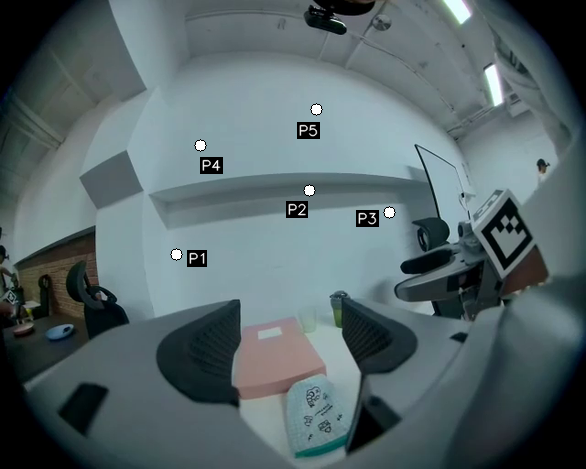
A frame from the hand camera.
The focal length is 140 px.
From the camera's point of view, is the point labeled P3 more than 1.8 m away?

No

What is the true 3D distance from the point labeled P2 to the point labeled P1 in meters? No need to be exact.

0.83

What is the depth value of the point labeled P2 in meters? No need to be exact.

0.81

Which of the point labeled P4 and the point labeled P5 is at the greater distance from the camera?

point labeled P5

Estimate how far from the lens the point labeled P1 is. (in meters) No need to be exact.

0.59

